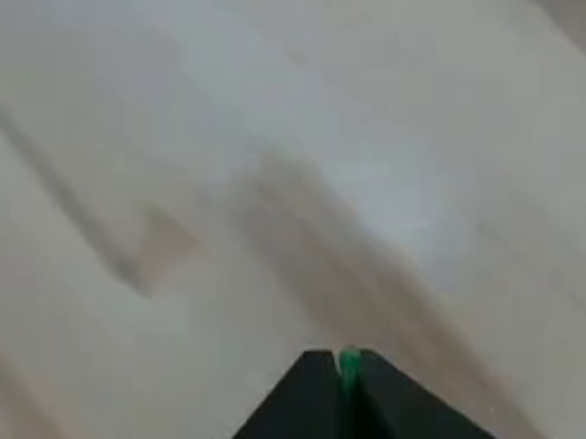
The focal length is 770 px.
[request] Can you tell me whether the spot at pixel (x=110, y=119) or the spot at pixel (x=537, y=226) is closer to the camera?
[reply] spot at pixel (x=537, y=226)
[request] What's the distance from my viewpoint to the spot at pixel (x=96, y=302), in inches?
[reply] 5.9
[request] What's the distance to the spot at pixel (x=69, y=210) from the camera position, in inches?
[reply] 6.0
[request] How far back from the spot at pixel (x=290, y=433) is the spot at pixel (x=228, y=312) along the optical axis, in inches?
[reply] 2.6
